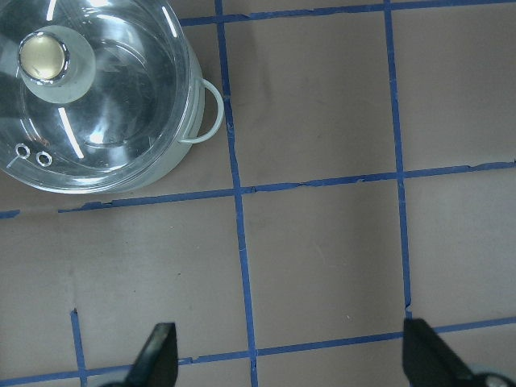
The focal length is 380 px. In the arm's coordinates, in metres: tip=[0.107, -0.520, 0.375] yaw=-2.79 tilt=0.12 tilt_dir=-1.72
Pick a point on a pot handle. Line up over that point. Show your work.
Pot handle: at (208, 86)
Spot straight below the gripper: (253, 234)
Offset right in the picture ≈ -0.051 m
Offset up in the picture ≈ 0.172 m
Picture right, in the arm's axes = (cos(yaw), sin(yaw)) = (cos(-2.79), sin(-2.79)) = (-0.939, -0.344)
Picture up, in the arm's axes = (-sin(yaw), cos(yaw)) = (0.344, -0.939)
Move = offset right * picture right + offset up * picture up = -0.051 * (-0.939, -0.344) + 0.172 * (0.344, -0.939) = (0.107, -0.144) m
New position = tip + move = (0.107, -0.520) + (0.107, -0.144) = (0.214, -0.664) m
Distance to move = sqrt(0.107^2 + (-0.144)^2) = 0.179 m
Lined up before moving (within 0.02 m)? 0.179 >= 0.02, so no
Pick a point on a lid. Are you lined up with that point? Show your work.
Lid: at (79, 133)
Spot straight below the gripper: (253, 234)
Offset right in the picture ≈ -0.208 m
Offset up in the picture ≈ 0.133 m
Picture right, in the arm's axes = (cos(yaw), sin(yaw)) = (cos(-2.79), sin(-2.79)) = (-0.939, -0.344)
Picture up, in the arm's axes = (-sin(yaw), cos(yaw)) = (0.344, -0.939)
Move = offset right * picture right + offset up * picture up = -0.208 * (-0.939, -0.344) + 0.133 * (0.344, -0.939) = (0.241, -0.053) m
New position = tip + move = (0.107, -0.520) + (0.241, -0.053) = (0.348, -0.573) m
Distance to move = sqrt(0.241^2 + (-0.053)^2) = 0.247 m
Lined up (within 0.02 m)? 0.247 >= 0.02, so no
